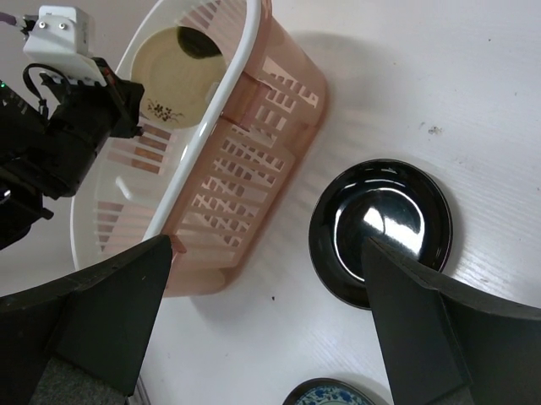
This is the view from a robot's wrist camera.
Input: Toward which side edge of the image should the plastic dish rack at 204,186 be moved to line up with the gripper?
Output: right
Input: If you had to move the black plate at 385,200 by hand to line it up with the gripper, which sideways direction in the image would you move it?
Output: left
